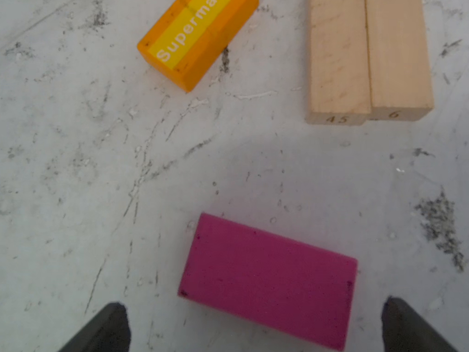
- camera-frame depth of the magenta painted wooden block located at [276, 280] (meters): 0.111
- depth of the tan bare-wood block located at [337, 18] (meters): 0.139
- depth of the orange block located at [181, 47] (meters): 0.141
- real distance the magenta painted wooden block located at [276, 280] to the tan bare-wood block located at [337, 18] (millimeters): 106
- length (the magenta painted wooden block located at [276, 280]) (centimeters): 6.0
